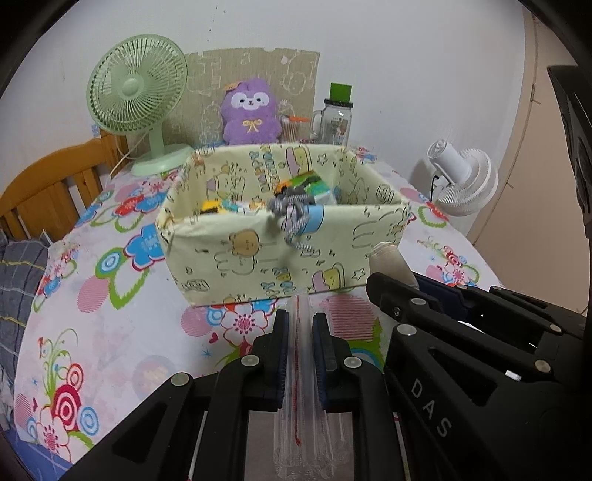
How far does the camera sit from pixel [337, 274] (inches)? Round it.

8 in

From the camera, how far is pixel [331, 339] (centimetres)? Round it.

9 cm

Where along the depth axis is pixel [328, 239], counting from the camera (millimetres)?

165 mm

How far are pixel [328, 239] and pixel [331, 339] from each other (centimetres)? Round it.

9 cm

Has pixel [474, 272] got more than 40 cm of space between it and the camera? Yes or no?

no

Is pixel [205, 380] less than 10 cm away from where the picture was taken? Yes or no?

yes

